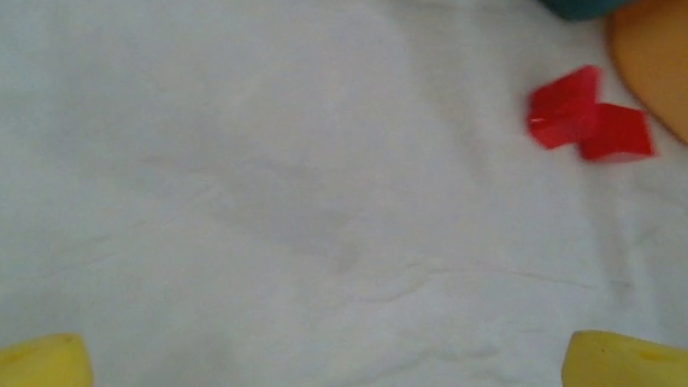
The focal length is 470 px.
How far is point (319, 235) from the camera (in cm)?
18.5
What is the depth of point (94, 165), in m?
0.149
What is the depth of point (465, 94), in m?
0.254
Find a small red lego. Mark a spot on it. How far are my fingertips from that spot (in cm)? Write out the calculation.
Where the fingertips would meet: pixel (326, 359), depth ≈ 9.3 cm
Small red lego: pixel (622, 139), depth ≈ 28.5 cm
Ahead = object depth − fingertip depth = 28.5 − 9.3 = 19.2 cm
Right of the fingertips ≈ 18.2 cm
Down from the fingertips ≈ -6.0 cm
Distance = √(ahead² + right² + down²) = √(19.2² + 18.2² + (-6.0)²) = 27.1 cm
